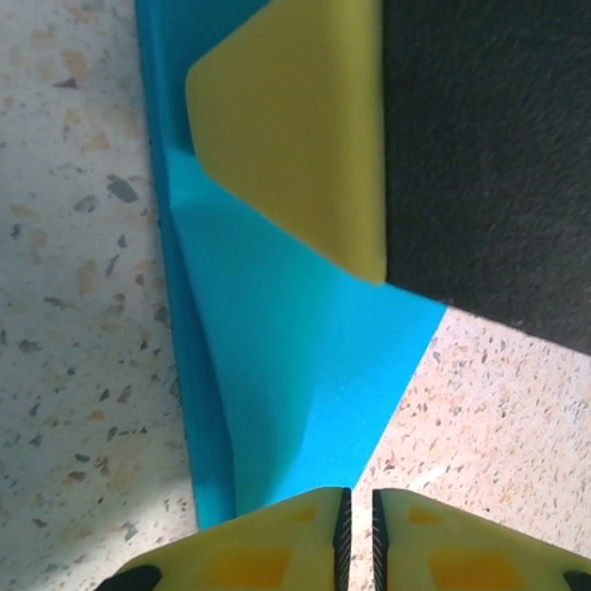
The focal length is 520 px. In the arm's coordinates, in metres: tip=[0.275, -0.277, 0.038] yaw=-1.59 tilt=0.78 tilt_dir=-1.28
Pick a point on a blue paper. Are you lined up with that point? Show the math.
Blue paper: pixel (299, 354)
Going straight down, the gripper lands at: (272, 454)
Error right in the picture ~ 0.008 m
Error up in the picture ~ 0.021 m
Picture right, in the arm's axes = (cos(yaw), sin(yaw)) = (cos(-1.59), sin(-1.59)) = (-0.019, -1.000)
Picture up, in the arm's axes = (-sin(yaw), cos(yaw)) = (1.000, -0.019)
Move = error right * picture right + error up * picture up = 0.008 * (-0.019, -1.000) + 0.021 * (1.000, -0.019) = (0.021, -0.008) m
Target = tip + move = (0.275, -0.277) + (0.021, -0.008) = (0.296, -0.285) m
Length of the move = sqrt(0.021**2 + (-0.008)**2) = 0.022 m
Lined up (within 0.02 m)? 0.022 >= 0.02, so no
